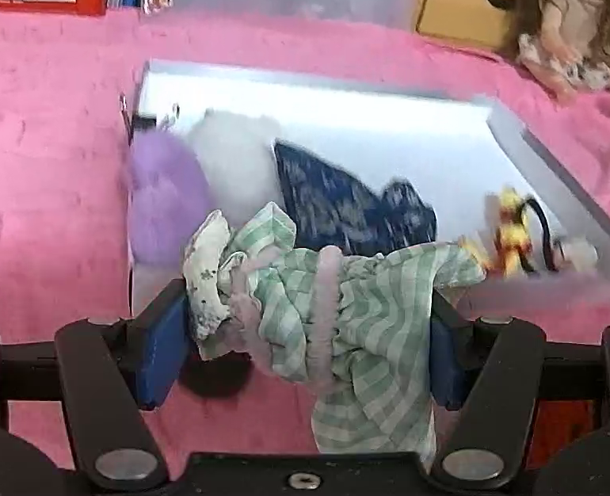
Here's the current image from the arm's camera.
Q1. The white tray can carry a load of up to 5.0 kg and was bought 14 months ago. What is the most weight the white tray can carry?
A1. The white tray can carry up to 5.0 kg.

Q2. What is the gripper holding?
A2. A green and white checked cloth item

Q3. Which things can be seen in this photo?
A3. In view are a gripper, a green checked cloth item, a white tray, a purple fluffy item, a whitish fluffy item, a dark blue patterned cloth item, a small yellow and orange toy, a doll and a pink cloth.

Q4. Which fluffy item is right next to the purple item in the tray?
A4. A whitish-grey fluffy item is right next to the purple one.

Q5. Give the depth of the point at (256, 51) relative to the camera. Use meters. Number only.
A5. 0.556

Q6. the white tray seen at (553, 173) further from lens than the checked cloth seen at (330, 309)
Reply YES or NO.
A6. YES

